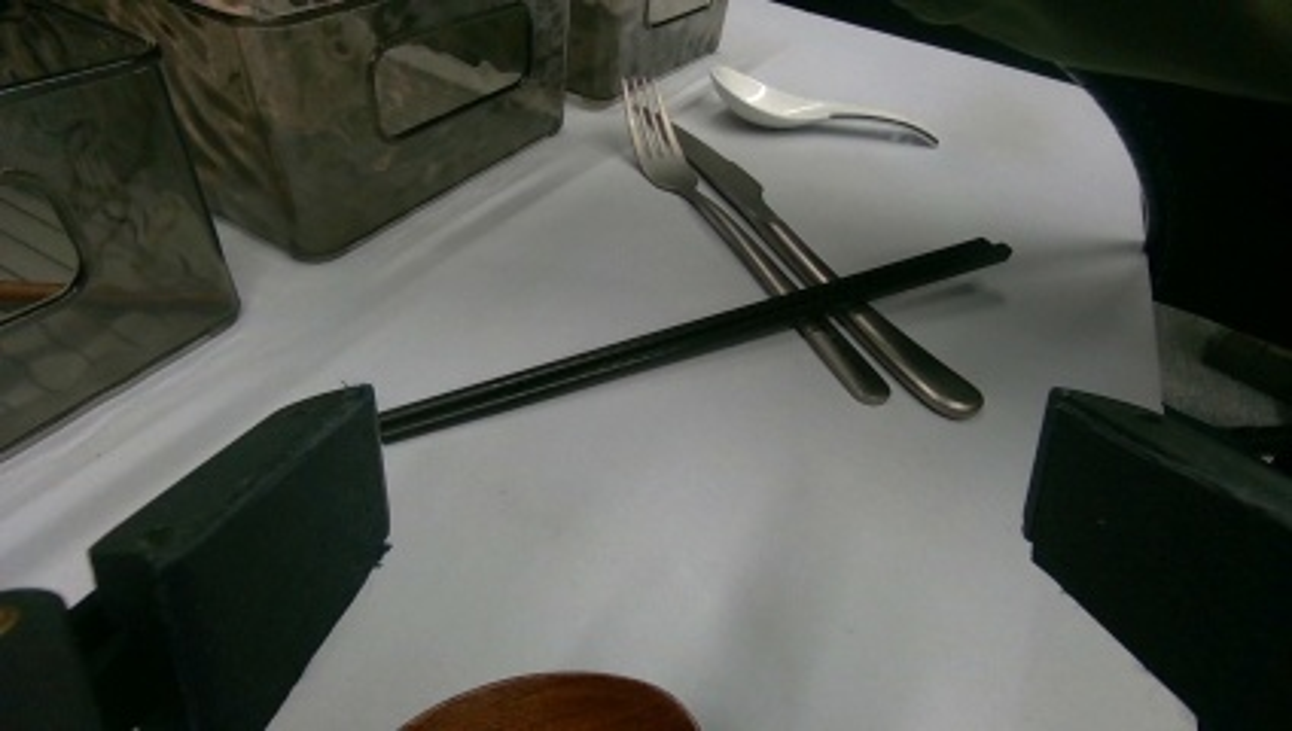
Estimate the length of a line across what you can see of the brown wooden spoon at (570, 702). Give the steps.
Actual size ~ 4.3 cm
Opposite edges: (443, 702), (677, 702)
Size in the image = 677 - 443 = 234 px
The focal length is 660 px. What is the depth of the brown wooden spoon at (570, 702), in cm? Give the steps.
Depth = focal length * actual size / size in the image = 660 * 4.3 / 234 = 12.1 cm
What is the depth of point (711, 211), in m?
0.270
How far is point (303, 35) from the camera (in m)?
0.178
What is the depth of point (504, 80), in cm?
26.0
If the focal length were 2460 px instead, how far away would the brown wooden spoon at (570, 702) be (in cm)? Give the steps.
Depth = focal length * actual size / size in the image = 2460 * 4.3 / 234 = 45.2 cm
